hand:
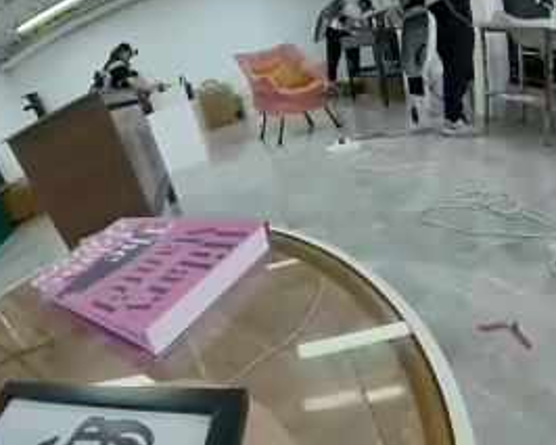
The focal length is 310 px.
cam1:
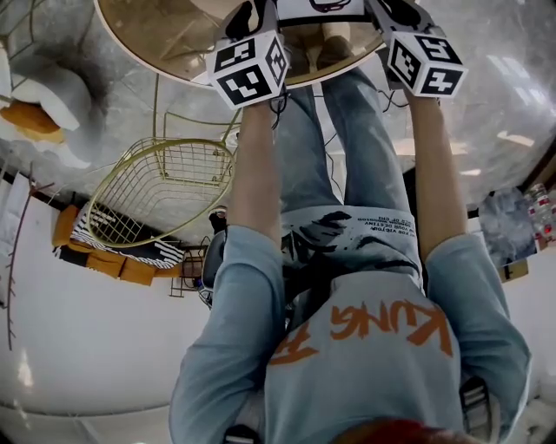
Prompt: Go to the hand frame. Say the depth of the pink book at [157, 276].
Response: 271 mm.

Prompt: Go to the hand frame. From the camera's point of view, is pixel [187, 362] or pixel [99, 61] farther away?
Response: Pixel [99, 61].

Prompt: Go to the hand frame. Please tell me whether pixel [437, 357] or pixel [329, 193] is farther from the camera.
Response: Pixel [329, 193].

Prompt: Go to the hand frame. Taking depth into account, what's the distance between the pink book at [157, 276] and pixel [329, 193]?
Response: 1471 mm.

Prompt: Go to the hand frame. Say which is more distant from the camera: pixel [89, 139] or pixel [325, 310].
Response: Pixel [89, 139].

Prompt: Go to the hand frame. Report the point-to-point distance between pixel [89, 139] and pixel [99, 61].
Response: 4225 mm.

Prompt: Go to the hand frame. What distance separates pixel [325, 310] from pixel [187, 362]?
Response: 119 mm.

